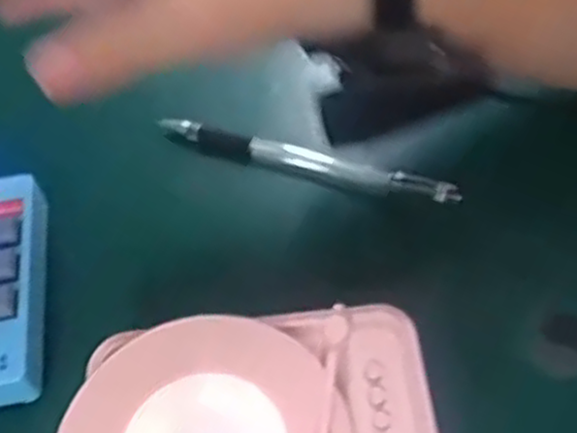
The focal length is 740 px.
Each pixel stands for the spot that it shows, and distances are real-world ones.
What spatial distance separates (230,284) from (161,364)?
11.0 cm

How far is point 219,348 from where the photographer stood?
284mm

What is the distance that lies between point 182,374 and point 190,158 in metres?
0.144

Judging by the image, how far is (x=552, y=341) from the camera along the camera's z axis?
33.1 cm

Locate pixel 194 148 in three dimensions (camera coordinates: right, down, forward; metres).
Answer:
(-0.050, -0.037, 0.394)

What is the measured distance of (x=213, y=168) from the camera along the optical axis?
392 mm

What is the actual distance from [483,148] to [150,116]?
17.7 centimetres

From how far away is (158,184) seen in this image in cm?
39.3

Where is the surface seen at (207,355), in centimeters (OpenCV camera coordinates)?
(-3.0, 5.1, 28.3)

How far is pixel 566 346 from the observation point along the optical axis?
32.9cm

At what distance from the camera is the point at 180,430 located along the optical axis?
0.880 ft

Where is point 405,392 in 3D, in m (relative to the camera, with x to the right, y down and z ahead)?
(0.043, 0.064, 0.278)

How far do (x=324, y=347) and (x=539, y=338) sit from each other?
0.111 metres

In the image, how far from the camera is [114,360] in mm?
284

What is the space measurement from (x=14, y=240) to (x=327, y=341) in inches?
5.87

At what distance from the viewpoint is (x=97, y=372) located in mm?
281

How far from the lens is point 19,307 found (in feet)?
1.047
